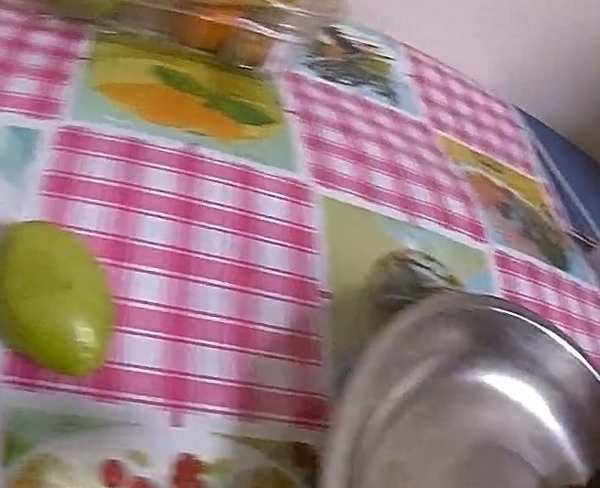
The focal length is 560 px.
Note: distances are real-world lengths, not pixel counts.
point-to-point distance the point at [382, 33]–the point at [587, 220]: 237 millimeters
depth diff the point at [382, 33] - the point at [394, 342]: 268 millimeters
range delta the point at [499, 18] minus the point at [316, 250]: 222 millimeters
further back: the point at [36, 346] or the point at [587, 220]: the point at [587, 220]
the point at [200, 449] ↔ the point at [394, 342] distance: 82 millimeters
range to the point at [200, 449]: 180 millimeters
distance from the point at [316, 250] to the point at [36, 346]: 139 millimeters
